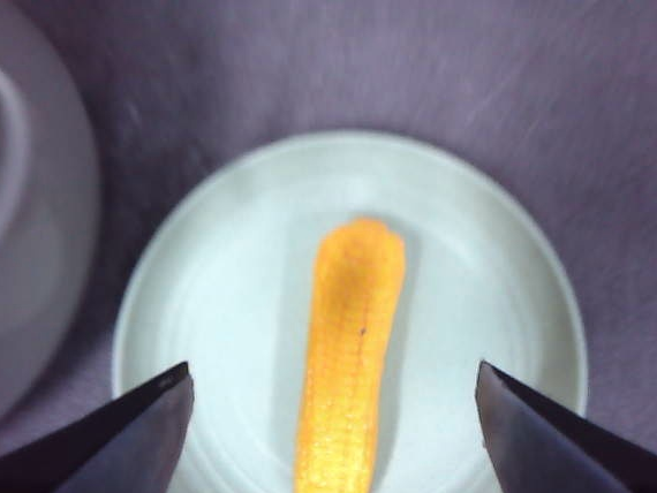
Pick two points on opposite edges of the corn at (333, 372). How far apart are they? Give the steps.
True span ~ 3.0 cm
Edge pixels: (306, 370), (380, 378)
Apparent span = sqrt((380 - 306)**2 + (378 - 370)**2) = 74 px
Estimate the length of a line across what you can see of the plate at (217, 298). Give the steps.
True span ~ 20.3 cm
Edge pixels: (114, 342), (583, 342)
Apparent span = 583 - 114 = 469 px
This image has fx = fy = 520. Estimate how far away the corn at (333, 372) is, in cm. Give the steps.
Depth = focal length * true span / apparent span = 520 * 3.0 / 74 = 21.1 cm
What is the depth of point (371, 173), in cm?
24.6
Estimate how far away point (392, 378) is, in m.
0.243
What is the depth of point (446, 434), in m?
0.238
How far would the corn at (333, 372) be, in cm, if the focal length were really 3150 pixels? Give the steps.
Depth = focal length * true span / apparent span = 3150 * 3.0 / 74 = 127.7 cm
